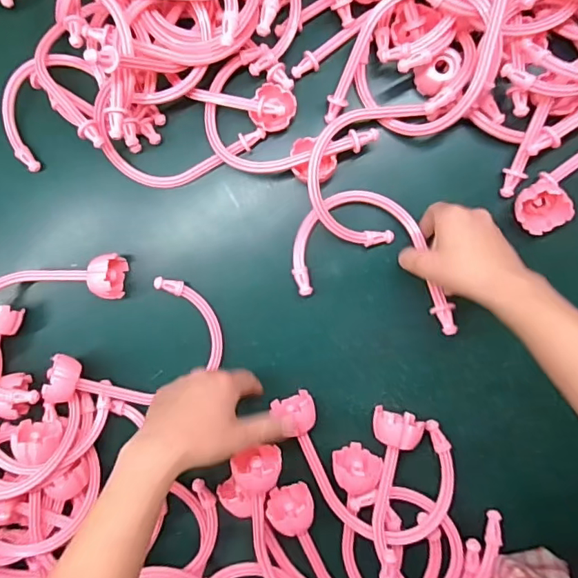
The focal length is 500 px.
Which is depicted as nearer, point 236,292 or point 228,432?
point 228,432

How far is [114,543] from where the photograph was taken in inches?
14.28

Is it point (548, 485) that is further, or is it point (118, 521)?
point (548, 485)

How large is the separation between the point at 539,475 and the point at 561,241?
0.820ft

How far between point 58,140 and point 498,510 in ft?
2.076

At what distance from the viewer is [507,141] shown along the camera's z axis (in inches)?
20.96

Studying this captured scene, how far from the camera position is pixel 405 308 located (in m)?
0.568

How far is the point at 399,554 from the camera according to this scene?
0.567m

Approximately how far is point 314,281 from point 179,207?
0.177 m

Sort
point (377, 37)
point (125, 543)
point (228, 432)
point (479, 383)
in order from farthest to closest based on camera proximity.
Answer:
point (479, 383) > point (377, 37) > point (228, 432) > point (125, 543)

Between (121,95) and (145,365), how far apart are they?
11.84 inches

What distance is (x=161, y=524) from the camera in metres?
0.584

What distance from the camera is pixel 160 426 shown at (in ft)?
1.369

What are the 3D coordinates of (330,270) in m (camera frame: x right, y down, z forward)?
(0.043, -0.023, 0.555)

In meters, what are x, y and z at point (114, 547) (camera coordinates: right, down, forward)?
(-0.123, 0.177, 0.362)

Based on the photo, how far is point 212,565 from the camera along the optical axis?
0.586m

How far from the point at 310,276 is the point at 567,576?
1.233 ft

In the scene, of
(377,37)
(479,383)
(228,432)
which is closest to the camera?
(228,432)

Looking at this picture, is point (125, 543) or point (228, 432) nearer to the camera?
point (125, 543)

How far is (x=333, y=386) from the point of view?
0.577m

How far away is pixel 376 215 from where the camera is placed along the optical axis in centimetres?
54.7

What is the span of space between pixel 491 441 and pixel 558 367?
0.195m

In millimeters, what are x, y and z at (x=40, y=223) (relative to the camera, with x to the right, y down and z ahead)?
(-298, -79, 571)
